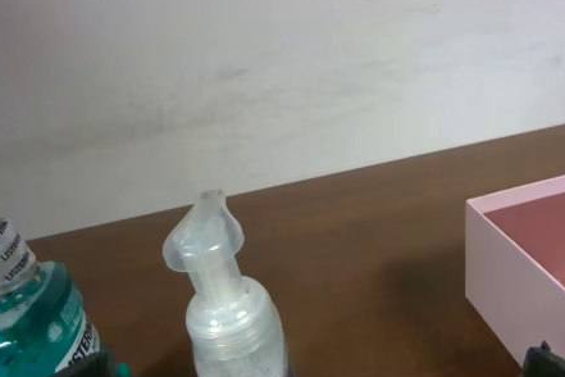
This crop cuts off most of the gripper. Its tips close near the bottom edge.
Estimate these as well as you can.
**How far is it from the fingertips to the teal mouthwash bottle, in centimeters?**
19 cm

